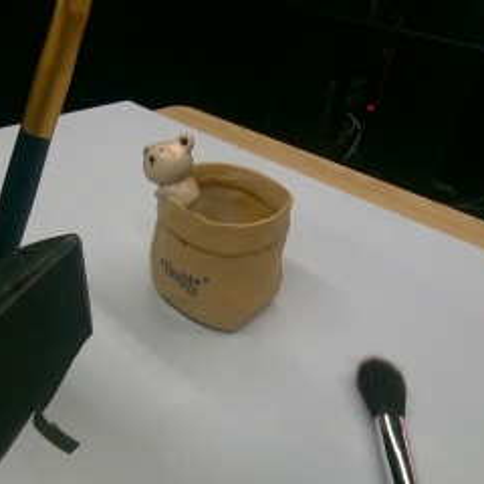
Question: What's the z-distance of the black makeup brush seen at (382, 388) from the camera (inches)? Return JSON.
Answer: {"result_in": 9}

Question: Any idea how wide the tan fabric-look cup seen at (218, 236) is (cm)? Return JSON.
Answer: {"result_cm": 7}

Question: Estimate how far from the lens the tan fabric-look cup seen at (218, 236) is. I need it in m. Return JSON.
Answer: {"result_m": 0.23}

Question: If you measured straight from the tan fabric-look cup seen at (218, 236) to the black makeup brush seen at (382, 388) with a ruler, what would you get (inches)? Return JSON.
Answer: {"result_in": 4}

